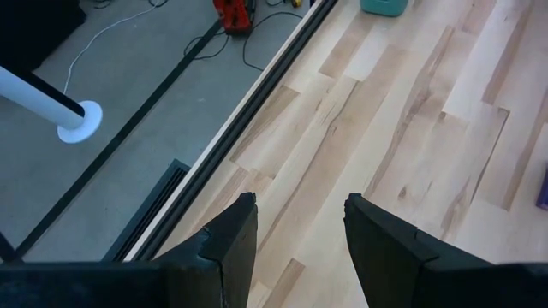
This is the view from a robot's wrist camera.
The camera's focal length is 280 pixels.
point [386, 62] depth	0.498 m.
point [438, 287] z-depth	0.054 m.
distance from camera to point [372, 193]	0.413 m.
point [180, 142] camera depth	1.520 m.
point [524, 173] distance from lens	0.387 m.
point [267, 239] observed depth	0.415 m.
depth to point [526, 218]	0.365 m.
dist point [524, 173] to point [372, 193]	0.211 m.
